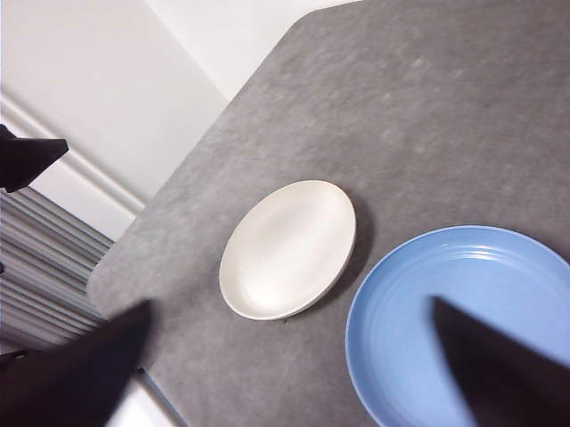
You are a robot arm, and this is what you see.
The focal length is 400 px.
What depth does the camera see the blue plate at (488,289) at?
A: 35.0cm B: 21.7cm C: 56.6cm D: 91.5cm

A

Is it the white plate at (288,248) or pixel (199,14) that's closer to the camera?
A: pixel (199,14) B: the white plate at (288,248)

B

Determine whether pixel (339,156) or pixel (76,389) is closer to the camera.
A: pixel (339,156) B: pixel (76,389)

B

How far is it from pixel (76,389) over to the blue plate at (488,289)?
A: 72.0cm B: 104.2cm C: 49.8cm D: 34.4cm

D

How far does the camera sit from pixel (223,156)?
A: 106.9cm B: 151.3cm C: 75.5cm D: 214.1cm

C

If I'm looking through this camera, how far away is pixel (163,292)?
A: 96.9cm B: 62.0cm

B

